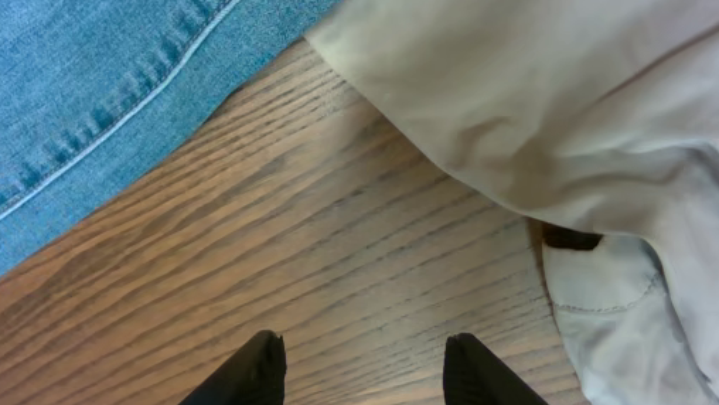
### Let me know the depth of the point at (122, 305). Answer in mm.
It's about 219 mm away.

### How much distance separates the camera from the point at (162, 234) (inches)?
Close to 8 in.

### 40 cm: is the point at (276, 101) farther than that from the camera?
no

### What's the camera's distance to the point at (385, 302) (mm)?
Depth: 202 mm.

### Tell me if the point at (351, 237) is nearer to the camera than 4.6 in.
no

